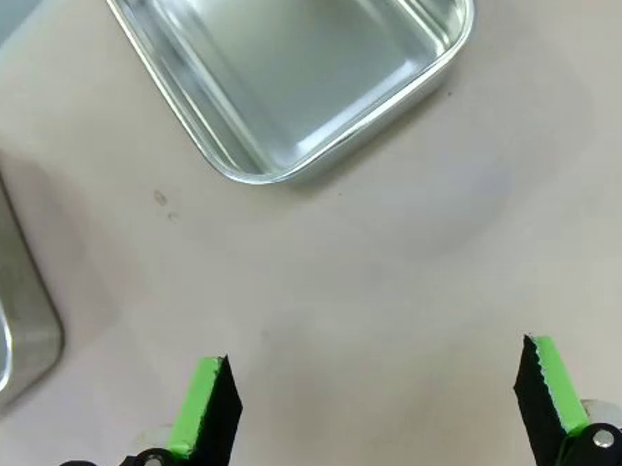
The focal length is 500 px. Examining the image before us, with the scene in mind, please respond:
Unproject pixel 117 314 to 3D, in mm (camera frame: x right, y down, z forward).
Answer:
(-109, 45, 266)

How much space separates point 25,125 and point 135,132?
0.091 meters

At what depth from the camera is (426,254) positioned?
23.2cm

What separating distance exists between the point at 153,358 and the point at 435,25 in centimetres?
22.7

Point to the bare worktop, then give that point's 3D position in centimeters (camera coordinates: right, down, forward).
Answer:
[353, 261], at (2.0, 1.4, 23.9)

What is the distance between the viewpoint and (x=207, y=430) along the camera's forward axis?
115mm

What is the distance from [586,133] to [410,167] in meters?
0.090

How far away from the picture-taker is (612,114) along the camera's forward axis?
8.45 inches

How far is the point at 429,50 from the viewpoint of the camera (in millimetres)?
232

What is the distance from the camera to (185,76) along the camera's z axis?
9.66 inches

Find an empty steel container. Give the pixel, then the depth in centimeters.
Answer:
(281, 39), 25.2 centimeters

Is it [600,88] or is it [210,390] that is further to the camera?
[600,88]

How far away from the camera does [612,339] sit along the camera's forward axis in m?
0.208

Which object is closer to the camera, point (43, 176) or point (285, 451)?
point (285, 451)

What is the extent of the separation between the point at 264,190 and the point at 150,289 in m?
0.082

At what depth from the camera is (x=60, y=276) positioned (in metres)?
0.277

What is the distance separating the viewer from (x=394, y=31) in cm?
23.6

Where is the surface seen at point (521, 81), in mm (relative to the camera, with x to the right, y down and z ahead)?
(103, -75, 226)

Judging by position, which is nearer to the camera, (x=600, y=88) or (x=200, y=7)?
(x=600, y=88)
